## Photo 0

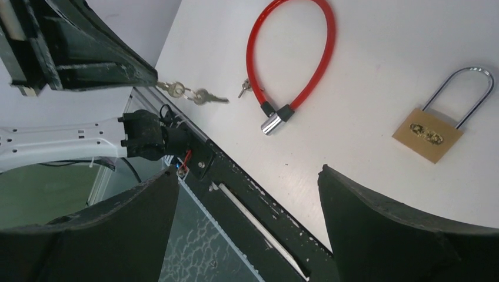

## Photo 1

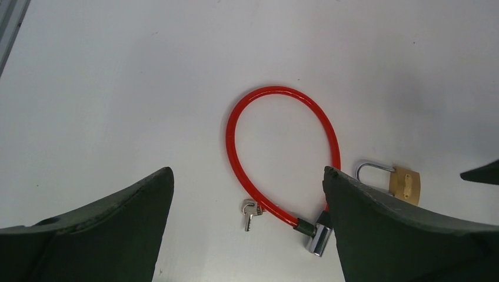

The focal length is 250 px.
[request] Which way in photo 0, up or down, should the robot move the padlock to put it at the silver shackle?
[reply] up
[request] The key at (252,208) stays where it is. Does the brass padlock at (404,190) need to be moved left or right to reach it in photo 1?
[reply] left
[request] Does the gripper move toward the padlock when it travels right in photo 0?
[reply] yes
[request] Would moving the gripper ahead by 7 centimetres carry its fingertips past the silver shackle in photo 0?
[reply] no
